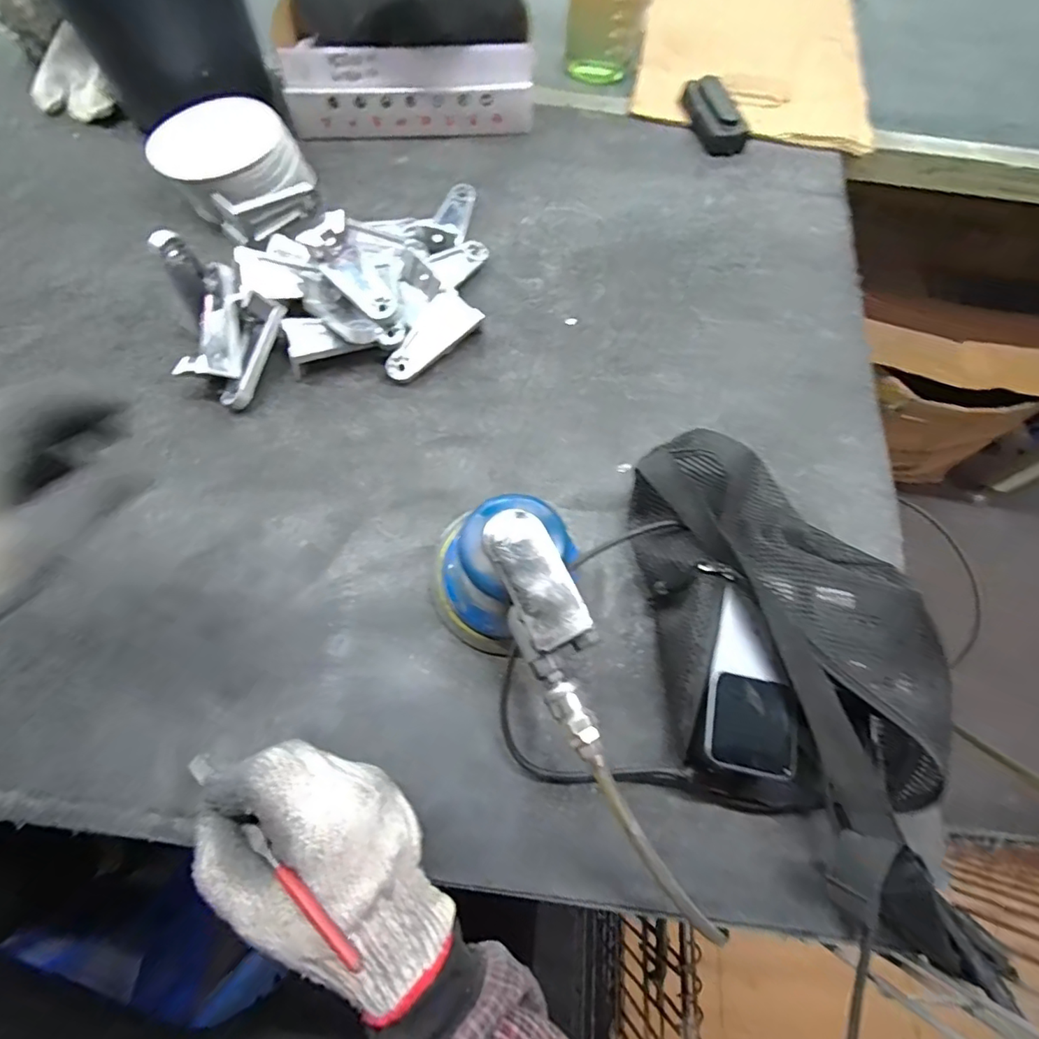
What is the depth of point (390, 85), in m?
0.544
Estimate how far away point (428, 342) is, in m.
0.463
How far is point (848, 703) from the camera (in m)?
0.315
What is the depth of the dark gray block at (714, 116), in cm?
61.0
